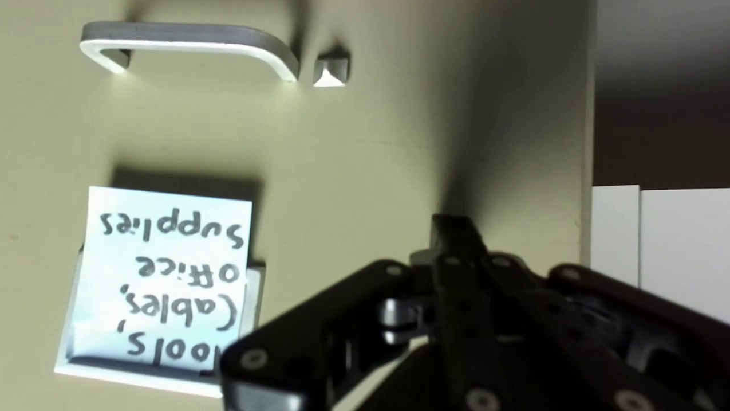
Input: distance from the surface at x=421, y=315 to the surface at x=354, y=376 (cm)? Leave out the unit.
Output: 2.7
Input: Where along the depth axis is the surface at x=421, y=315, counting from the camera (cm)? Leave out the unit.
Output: 12.4
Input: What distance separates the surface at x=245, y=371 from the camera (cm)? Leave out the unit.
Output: 8.3
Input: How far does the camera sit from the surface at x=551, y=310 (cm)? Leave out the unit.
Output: 9.5
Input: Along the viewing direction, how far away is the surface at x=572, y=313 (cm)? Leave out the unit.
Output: 9.4
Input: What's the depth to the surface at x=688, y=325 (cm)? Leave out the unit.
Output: 9.6
